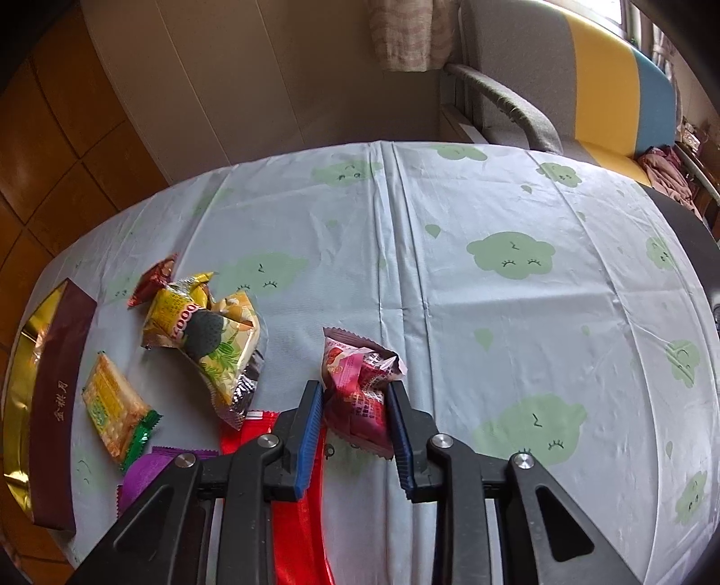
**Question:** For this image, determine the depth of pixel (518, 119). Reply in plain English.
**Answer:** Approximately 35 cm.

**Question:** how far away is pixel (479, 192) from pixel (343, 512)
Reply in plain English.
**Answer:** About 25 cm, straight-line.

**Question:** Is pixel (343, 512) nearer the camera than pixel (159, 119), or is it the reverse? Reply in plain English.
**Answer:** It's pixel (343, 512).

**Question:** Where along the depth axis is pixel (376, 194), counting from the camera? Reply in plain English.
**Answer:** The depth is 22 cm.

**Question:** Say the depth of pixel (452, 220). Reply in plain English.
**Answer:** The camera is 19 cm from pixel (452, 220).

